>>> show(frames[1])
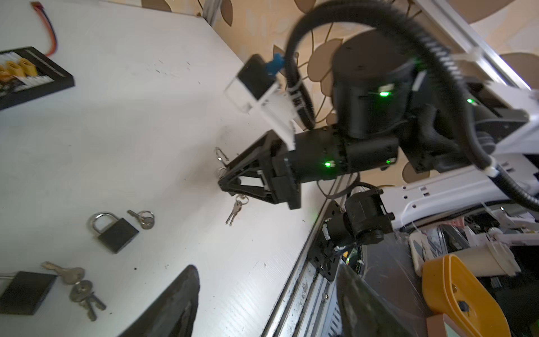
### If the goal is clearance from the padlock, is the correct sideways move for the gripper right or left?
Right

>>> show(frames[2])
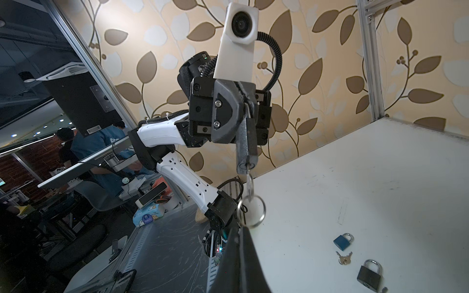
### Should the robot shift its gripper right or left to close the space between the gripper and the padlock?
Right

